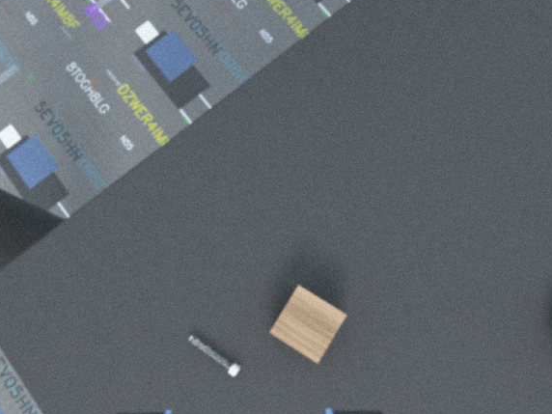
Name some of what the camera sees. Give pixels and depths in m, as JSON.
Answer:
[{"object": "bolt", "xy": [215, 355], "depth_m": 0.386}, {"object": "block", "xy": [308, 323], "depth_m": 0.361}]

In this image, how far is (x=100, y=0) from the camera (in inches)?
44.12

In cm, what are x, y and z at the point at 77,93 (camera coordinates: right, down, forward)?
(-37.2, -21.4, 108.5)

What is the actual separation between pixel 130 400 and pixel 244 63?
80.6cm

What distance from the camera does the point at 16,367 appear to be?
0.392 m

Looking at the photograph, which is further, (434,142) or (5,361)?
(5,361)

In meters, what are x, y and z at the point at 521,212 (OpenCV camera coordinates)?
(0.163, 0.004, 0.406)

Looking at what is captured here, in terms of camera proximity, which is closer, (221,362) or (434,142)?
(221,362)

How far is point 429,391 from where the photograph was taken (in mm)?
384

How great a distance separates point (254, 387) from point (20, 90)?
910 millimetres

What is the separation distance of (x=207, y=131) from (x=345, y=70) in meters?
0.108

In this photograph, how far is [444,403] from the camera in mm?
383

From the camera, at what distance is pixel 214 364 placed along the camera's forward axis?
390mm

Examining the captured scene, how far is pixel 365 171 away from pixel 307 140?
0.150ft

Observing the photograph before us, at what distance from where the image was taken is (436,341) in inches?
15.38

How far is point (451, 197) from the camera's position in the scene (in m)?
0.409

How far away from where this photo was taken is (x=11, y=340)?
1.298 feet

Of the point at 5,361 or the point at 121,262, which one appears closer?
the point at 121,262
